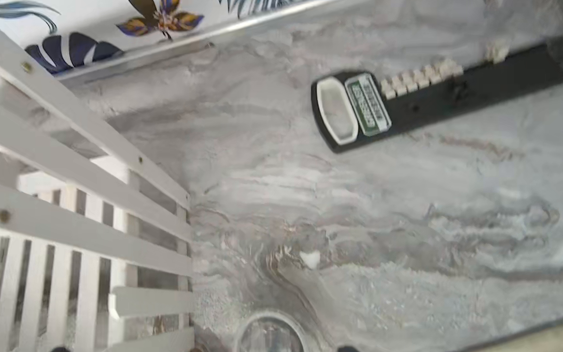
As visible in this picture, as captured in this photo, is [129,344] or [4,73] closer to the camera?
[4,73]

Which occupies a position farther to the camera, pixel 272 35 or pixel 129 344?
pixel 272 35

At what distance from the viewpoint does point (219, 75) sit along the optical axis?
0.475 meters

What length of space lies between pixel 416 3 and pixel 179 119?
345 mm

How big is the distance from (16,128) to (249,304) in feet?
0.966

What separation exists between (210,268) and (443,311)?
0.238m

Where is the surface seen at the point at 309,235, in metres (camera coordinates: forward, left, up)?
(0.389, -0.027, -0.064)

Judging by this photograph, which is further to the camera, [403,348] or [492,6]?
[492,6]

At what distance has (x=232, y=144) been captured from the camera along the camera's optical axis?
0.436m

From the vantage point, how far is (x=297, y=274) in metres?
0.376

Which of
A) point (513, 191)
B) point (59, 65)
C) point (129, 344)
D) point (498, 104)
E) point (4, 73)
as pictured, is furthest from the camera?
point (59, 65)

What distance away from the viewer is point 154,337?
10.43 inches

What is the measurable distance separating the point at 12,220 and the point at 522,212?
43.6 cm

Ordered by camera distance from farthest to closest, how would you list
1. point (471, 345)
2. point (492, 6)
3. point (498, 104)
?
point (492, 6) > point (498, 104) > point (471, 345)

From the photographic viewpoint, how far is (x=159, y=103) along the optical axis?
1.546 feet

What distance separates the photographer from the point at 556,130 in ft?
1.342

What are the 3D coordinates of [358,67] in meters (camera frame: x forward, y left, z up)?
(0.451, -0.090, 0.129)

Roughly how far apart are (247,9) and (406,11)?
0.219 meters

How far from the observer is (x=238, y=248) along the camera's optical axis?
390mm

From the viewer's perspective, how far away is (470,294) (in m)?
0.356

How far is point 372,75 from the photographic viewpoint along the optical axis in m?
0.433

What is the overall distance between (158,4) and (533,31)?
1.542ft

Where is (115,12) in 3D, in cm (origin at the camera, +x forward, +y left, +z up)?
(46.2, 25.8, 23.8)
